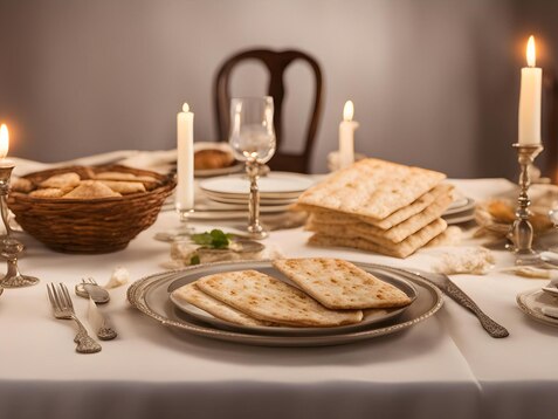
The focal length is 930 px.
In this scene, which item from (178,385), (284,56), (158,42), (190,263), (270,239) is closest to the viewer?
(178,385)

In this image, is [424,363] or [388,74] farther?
[388,74]

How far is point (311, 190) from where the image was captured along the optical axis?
1.87 m

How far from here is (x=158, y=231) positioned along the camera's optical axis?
2007mm

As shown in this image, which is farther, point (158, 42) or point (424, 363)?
point (158, 42)

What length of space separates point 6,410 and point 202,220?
3.52 feet

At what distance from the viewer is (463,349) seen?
1186 mm

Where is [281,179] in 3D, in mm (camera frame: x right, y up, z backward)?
(6, 74, -2319)

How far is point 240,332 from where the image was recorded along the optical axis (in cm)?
117

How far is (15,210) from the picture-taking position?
1.70m

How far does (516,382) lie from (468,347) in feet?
0.40

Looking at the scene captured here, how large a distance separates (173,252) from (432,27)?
397cm

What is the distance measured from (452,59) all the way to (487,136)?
1.64 feet

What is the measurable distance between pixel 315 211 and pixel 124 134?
3.56 meters

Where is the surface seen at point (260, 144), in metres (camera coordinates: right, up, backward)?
(-0.04, 0.13, -1.92)

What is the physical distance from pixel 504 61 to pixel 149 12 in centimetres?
205

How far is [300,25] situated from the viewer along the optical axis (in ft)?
17.2

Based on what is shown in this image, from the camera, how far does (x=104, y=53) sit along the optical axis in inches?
203

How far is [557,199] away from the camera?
2069mm

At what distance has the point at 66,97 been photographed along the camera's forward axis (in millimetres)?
5195

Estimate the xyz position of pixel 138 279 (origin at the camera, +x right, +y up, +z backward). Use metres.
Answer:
(-0.23, -0.12, -1.54)

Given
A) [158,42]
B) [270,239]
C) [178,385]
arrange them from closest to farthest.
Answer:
[178,385] → [270,239] → [158,42]

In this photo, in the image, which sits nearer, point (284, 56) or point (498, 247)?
point (498, 247)
